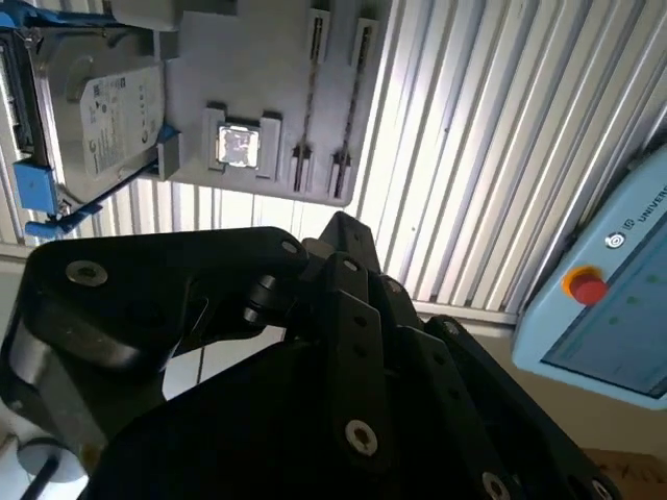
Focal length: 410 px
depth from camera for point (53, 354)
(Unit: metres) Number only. 0.067
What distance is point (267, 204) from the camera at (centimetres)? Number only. 39.7
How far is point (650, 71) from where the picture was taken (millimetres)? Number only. 336
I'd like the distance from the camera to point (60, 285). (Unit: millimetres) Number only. 68
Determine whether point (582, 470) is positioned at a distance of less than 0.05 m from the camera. Nope.
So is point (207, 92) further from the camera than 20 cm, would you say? Yep.
